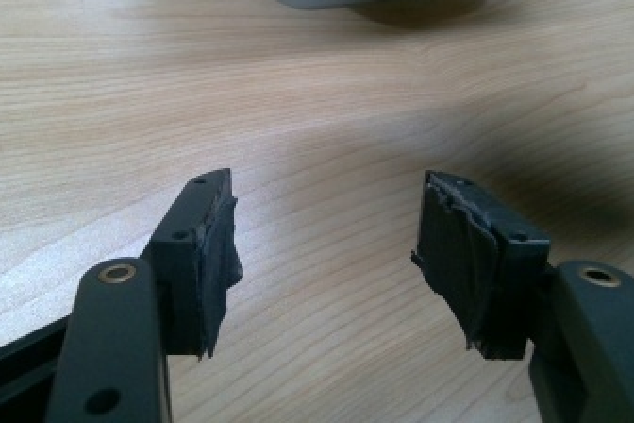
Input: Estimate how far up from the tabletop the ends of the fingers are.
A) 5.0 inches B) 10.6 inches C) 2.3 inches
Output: C
